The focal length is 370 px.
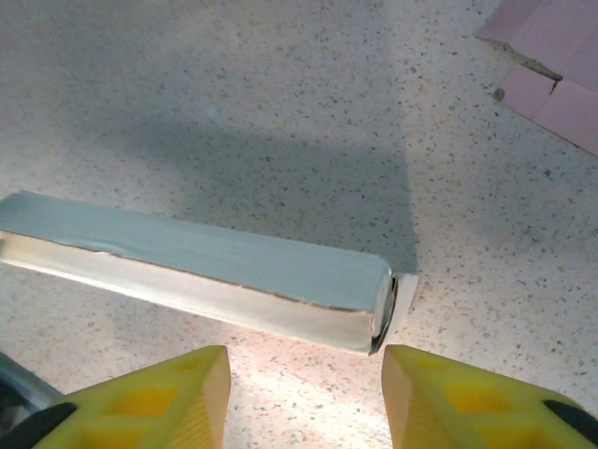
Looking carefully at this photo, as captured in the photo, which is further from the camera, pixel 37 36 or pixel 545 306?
pixel 37 36

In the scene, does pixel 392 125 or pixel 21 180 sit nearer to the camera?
pixel 392 125

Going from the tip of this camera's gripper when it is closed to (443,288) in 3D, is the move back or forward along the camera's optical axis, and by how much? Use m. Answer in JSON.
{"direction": "forward", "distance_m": 0.140}

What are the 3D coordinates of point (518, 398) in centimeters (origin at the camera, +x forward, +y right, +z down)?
(6.4, 3.9, 3.0)

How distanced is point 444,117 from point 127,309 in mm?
296

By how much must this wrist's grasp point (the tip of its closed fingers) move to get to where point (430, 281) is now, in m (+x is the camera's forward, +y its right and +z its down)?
(0.143, 0.083, 0.000)

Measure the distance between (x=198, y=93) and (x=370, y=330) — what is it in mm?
277

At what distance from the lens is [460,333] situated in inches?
8.91

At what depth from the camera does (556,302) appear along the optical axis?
0.211m

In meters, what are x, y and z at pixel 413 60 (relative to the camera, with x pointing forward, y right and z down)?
(0.258, 0.080, -0.119)

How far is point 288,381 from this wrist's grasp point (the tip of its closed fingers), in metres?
0.183

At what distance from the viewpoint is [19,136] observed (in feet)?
1.306

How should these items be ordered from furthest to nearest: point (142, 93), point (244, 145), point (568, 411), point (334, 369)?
point (142, 93), point (244, 145), point (334, 369), point (568, 411)

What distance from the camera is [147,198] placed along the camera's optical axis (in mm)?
325

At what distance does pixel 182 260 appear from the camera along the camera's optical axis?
0.142 metres

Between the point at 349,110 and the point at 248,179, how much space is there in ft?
0.309

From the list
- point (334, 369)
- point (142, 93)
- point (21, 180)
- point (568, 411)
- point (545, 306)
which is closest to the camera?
point (568, 411)

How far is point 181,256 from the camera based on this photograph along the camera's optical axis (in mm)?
143

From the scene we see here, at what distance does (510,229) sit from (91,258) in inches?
9.06

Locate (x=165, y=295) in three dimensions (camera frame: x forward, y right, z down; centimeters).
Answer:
(14.6, -5.4, 2.7)

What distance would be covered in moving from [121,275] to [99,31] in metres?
0.343

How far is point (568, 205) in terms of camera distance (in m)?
0.215

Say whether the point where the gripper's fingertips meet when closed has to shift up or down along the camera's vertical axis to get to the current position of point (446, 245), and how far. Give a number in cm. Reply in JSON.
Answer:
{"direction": "up", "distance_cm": 2.3}

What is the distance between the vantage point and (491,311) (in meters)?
0.222

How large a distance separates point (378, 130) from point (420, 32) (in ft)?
0.250

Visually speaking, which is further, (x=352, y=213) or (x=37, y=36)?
(x=37, y=36)

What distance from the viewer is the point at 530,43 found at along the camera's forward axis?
0.222m
